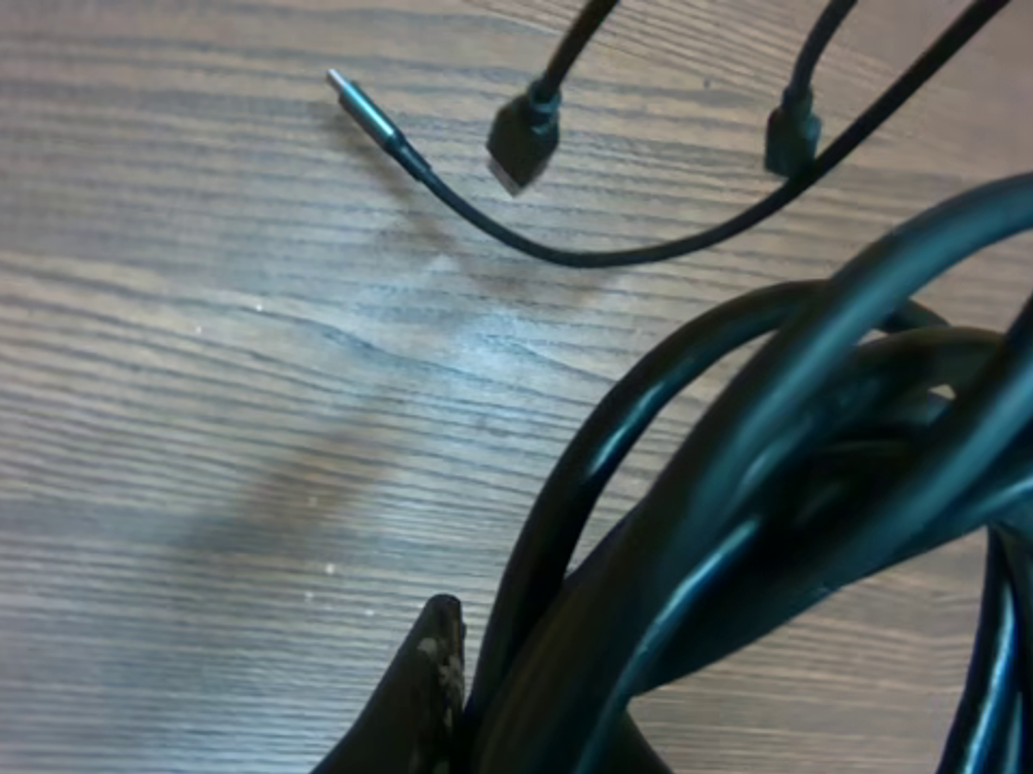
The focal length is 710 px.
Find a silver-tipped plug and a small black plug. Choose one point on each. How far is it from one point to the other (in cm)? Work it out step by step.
Silver-tipped plug: pixel (355, 104), depth ≈ 24.2 cm
Small black plug: pixel (524, 132), depth ≈ 25.8 cm
Gap in the image plane ≈ 5.9 cm
Depth gap = 25.8 − 24.2 = 1.6 cm
Distance = √(gap in the image plane² + depth gap²) = √(5.9² + 1.6²) = 6.1 cm
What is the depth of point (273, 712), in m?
0.219
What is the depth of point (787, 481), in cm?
7.5
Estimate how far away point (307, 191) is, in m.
0.235
